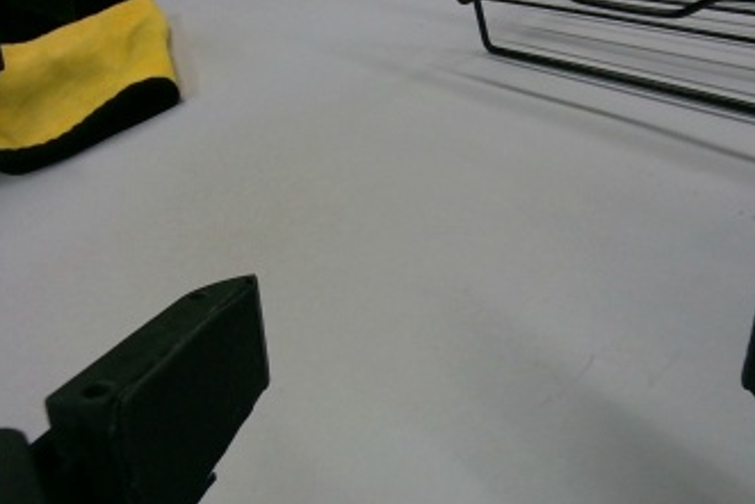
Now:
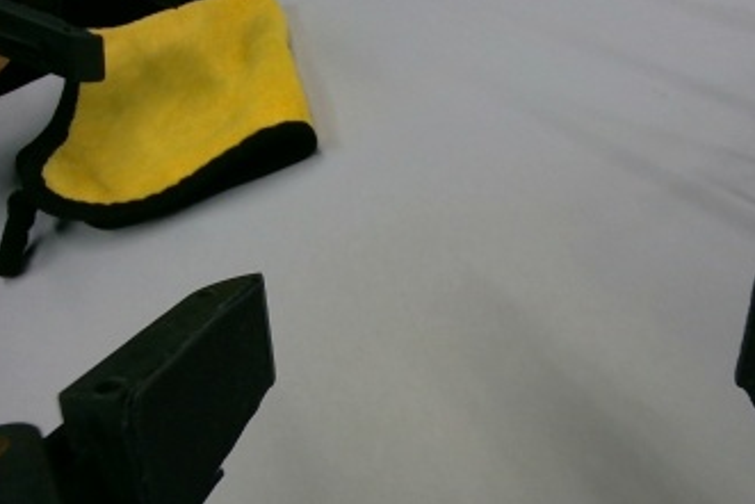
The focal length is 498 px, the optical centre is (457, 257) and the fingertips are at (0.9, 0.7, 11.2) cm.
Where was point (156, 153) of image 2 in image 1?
[54, 114]
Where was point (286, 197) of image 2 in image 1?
[155, 130]
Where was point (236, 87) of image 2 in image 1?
[119, 67]
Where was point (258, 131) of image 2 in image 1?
[130, 85]
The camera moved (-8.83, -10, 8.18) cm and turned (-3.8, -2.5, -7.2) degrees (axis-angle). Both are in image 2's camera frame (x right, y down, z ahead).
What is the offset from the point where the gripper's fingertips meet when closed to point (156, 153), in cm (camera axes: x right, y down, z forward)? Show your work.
Match in image 1: (54, 114)
Lens distortion: small
Without the rotation = (54, 114) rotated by (3.8, 2.5, 7.2) degrees = (102, 35)
Shift in y = 35 - 153 = -118 px
Pixels from centre = 35 - 257 = -222 px
Depth = (focal length × move down - pixels from centre × move ahead) / shift = (498 × (-10) - (-222) × 8.18) / (-118) = (-4980 - (-1815.96)) / (-118) = -3164.04 / (-118) = 26.8 cm
Right of the camera ≈ -16.4 cm
Down from the camera ≈ -5.6 cm
Offset = (right, down, depth) - fingertips = (-16.4, -5.6, 26.8) - (0.9, 0.7, 11.2) = (-17.3, -6.3, 15.6) cm
Between the fingers? no
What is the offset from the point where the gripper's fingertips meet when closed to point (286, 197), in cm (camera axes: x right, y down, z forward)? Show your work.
Match in image 1: (155, 130)
Lens distortion: small
Without the rotation = (155, 130) rotated by (3.8, 2.5, 7.2) degrees = (198, 62)
Shift in y = 62 - 197 = -135 px
Pixels from centre = 62 - 257 = -195 px
Depth = (focal length × move down - pixels from centre × move ahead) / shift = (498 × (-10) - (-195) × 8.18) / (-135) = (-4980 - (-1595.1)) / (-135) = -3384.9 / (-135) = 25.1 cm
Right of the camera = (x - centre x) × depth / focal length = (286 - 457) × 25.1 / 498 = -8.6 cm
Down from the camera = (y - centre y) × depth / focal length = (197 - 257) × 25.1 / 498 = -3.0 cm
Offset = (right, down, depth) - fingertips = (-8.6, -3.0, 25.1) - (0.9, 0.7, 11.2) = (-9.5, -3.7, 13.9) cm
Between the fingers? no
